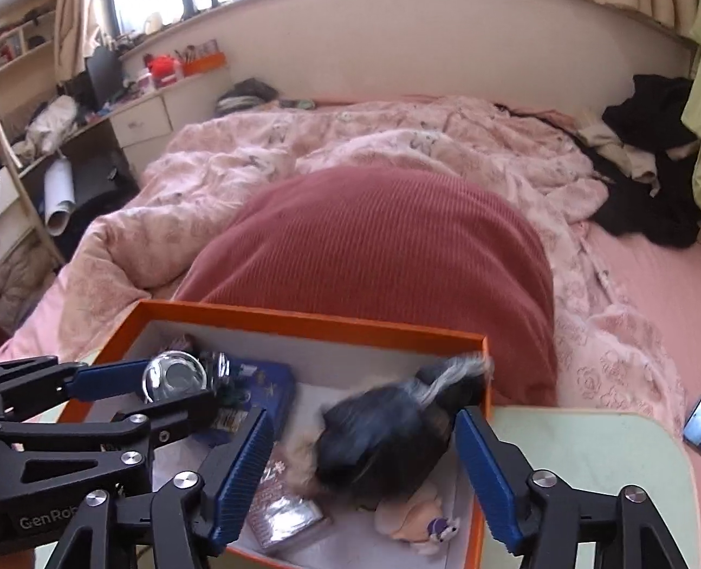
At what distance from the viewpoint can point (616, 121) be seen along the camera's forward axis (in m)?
0.740

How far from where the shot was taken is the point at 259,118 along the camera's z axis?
2.532ft

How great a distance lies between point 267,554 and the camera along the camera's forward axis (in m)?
0.132

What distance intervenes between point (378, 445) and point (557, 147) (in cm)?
92.6

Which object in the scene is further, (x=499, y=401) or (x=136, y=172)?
(x=136, y=172)

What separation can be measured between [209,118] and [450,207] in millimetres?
1342

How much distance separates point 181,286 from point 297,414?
0.575 feet

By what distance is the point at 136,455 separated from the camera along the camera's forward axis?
7.8 centimetres

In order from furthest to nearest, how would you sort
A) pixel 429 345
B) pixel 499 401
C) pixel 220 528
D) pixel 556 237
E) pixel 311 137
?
pixel 311 137, pixel 556 237, pixel 499 401, pixel 429 345, pixel 220 528

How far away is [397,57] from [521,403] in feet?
4.063

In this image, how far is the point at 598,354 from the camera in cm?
24.8

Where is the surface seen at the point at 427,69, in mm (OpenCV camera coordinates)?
(264, -799, 1015)

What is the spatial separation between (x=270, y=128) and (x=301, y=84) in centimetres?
61.9

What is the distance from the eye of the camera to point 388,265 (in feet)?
0.680

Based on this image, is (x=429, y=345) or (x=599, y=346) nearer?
(x=429, y=345)

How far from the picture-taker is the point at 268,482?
5.99 inches

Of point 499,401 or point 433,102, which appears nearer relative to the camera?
point 499,401

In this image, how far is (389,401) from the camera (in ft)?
0.431

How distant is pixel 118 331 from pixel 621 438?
1.201ft

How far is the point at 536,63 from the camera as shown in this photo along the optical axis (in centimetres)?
84.3

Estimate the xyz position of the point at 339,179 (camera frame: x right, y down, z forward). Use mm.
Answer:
(-10, -92, 283)

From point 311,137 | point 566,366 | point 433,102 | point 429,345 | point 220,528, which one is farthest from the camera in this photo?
point 433,102

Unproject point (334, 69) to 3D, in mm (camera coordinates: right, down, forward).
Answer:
(-70, -848, 1113)
